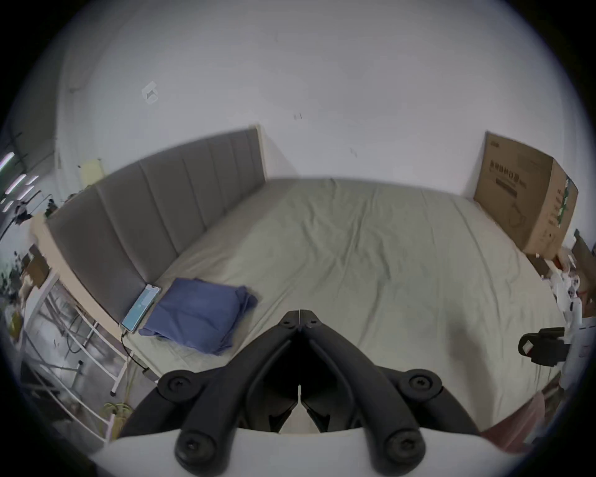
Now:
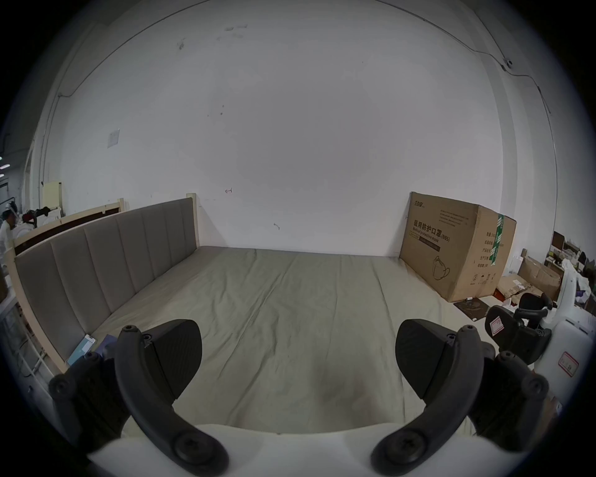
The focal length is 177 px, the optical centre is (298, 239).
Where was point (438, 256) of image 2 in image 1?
[515, 202]
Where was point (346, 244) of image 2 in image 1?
[425, 177]
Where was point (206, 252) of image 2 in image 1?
[278, 183]
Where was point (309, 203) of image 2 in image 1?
[388, 129]
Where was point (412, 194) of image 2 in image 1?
[487, 133]
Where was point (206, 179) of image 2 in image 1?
[271, 108]
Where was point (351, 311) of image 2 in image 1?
[448, 240]
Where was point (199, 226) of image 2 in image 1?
[266, 159]
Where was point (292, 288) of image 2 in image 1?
[385, 213]
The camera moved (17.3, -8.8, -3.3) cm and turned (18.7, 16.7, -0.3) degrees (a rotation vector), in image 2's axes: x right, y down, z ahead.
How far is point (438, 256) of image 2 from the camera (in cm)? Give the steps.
Same point in image 1: (515, 202)
Lens distortion: too large to triangulate
Depth by eye ≈ 77.7 cm
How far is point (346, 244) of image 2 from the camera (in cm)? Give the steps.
Same point in image 1: (425, 177)
Lens distortion: too large to triangulate
Depth by eye ≈ 119.7 cm
